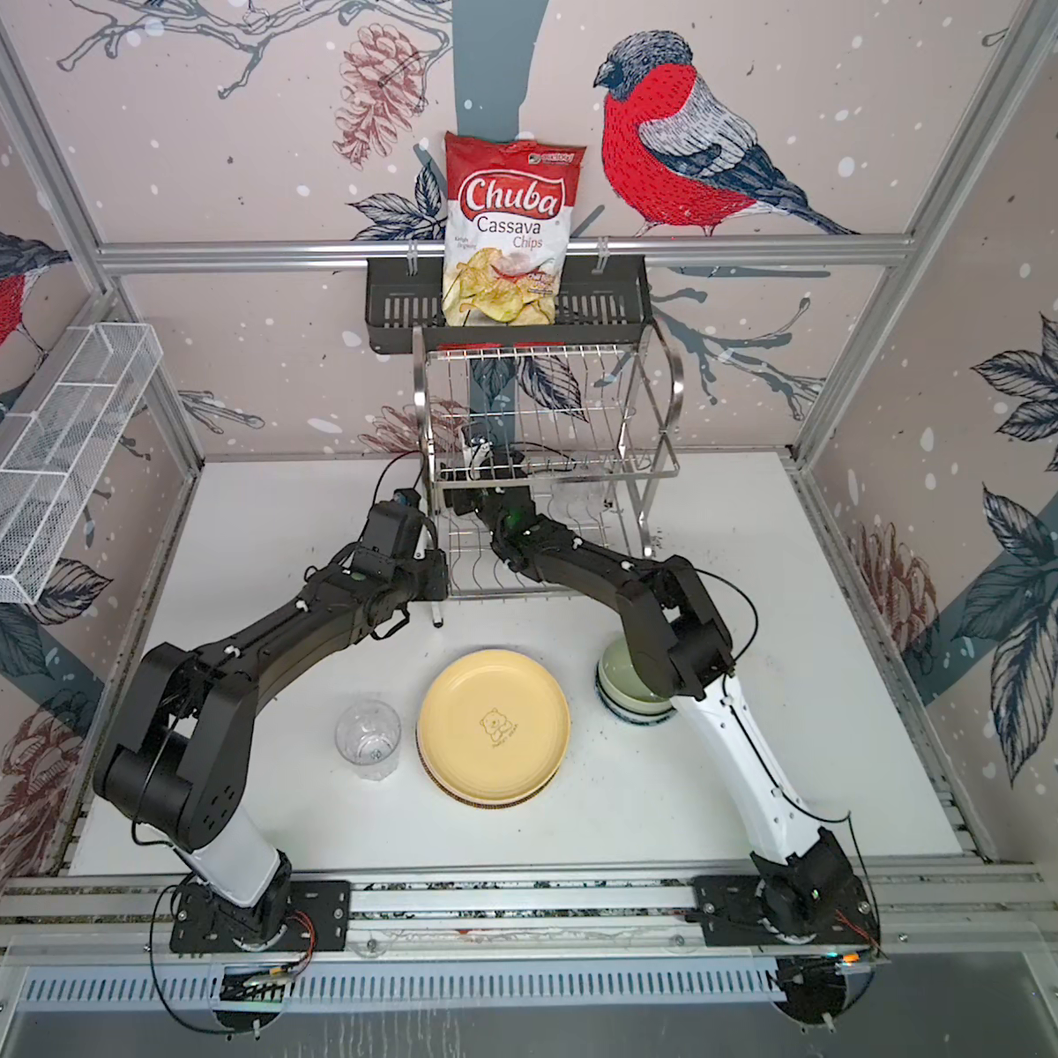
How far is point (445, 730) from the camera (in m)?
0.865
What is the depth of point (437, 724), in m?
0.862
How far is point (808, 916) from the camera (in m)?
0.651
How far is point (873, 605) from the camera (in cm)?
107.3
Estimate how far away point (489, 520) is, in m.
0.916
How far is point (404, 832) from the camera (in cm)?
81.4
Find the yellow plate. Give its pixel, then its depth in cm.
(493, 726), 86.2 cm
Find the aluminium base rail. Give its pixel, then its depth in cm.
(622, 934), 73.6 cm
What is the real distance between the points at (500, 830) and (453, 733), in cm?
13.1
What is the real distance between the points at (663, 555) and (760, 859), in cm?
50.6
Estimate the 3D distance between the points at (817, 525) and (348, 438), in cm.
88.4
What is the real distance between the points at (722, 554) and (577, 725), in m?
0.402
